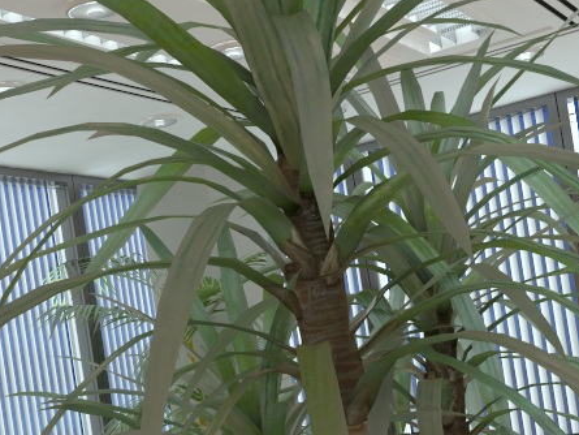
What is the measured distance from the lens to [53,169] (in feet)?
25.1

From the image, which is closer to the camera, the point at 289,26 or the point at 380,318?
the point at 289,26

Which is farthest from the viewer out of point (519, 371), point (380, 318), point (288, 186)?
point (519, 371)

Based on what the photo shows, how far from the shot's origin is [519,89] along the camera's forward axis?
7.65 m

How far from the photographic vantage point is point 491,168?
27.1 feet

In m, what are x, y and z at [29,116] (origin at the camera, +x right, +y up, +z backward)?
(-1.40, 0.54, -6.22)

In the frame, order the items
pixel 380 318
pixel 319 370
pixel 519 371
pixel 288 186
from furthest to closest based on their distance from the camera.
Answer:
pixel 519 371
pixel 380 318
pixel 288 186
pixel 319 370

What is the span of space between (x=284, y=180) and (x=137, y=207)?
11.3 inches

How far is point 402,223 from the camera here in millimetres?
1066

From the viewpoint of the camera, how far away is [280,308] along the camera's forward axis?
3.21ft

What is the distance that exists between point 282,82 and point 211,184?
140 millimetres

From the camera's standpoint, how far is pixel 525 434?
8023mm

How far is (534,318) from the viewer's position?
37.4 inches

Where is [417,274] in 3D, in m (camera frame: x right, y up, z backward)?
(0.13, -0.06, -1.16)

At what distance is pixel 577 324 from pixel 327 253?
7239 mm

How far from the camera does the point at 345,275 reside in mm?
8737

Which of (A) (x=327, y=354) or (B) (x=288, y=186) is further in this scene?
(B) (x=288, y=186)

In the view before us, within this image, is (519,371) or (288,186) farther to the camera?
(519,371)

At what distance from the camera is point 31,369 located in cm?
733

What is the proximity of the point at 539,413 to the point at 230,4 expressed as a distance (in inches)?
18.4

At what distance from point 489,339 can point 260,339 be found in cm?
694

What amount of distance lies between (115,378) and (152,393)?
24.8ft

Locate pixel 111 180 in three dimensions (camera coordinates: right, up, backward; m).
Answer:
(-0.15, 0.03, -0.95)
